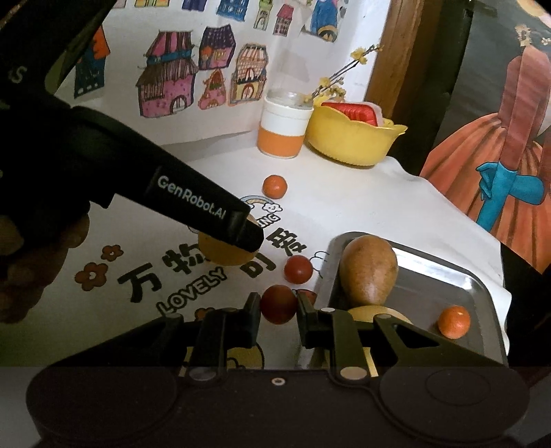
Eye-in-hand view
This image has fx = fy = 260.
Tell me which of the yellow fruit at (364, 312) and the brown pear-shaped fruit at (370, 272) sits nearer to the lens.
The yellow fruit.
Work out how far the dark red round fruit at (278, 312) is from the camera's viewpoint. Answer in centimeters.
13cm.
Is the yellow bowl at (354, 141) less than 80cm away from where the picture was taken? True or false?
True.
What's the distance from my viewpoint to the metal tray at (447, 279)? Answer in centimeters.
25cm.
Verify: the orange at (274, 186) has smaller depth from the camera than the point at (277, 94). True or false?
True.
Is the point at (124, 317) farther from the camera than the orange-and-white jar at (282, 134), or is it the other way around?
The orange-and-white jar at (282, 134).
